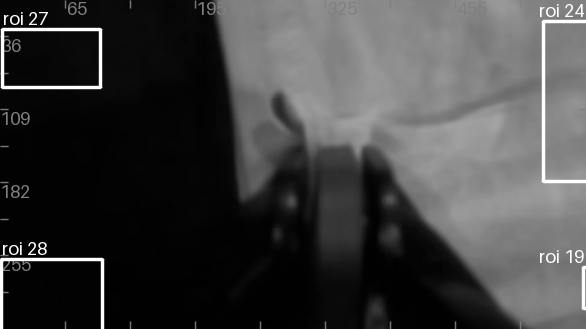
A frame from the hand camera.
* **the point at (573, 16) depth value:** 133 mm
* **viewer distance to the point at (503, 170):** 130 mm
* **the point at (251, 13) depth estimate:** 133 mm
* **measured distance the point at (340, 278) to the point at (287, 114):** 51 mm
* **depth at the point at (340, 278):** 93 mm
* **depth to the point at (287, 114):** 132 mm
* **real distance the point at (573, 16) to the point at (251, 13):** 78 mm
